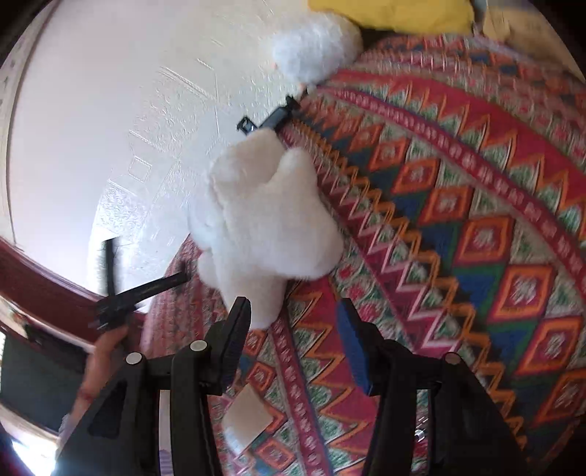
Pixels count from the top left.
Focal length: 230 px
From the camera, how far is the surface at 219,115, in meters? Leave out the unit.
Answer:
0.437
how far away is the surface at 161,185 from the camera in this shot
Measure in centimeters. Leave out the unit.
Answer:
52.3
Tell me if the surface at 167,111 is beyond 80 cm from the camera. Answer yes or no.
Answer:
no
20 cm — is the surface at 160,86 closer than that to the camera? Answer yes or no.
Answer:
no
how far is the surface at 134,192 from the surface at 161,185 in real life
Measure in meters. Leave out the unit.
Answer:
0.092
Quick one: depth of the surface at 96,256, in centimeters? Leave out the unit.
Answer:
62.2
